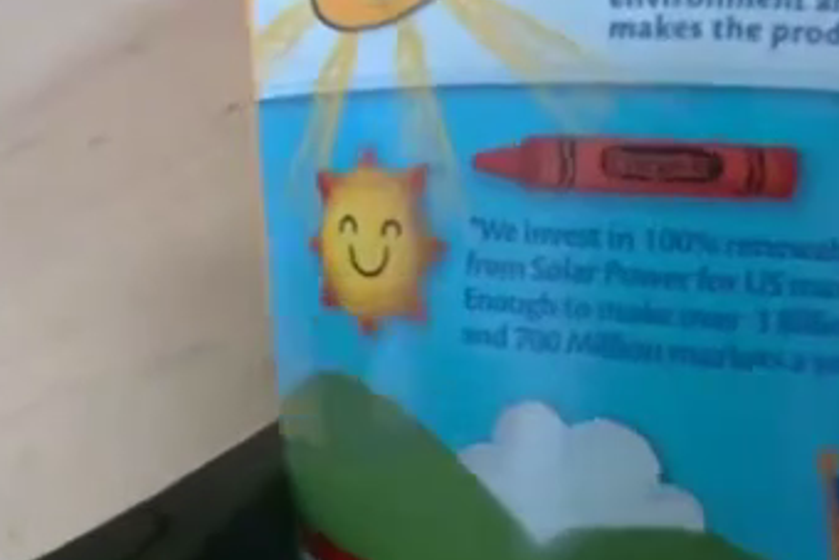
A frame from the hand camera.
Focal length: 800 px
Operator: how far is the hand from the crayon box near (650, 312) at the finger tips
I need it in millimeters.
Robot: 53 millimeters
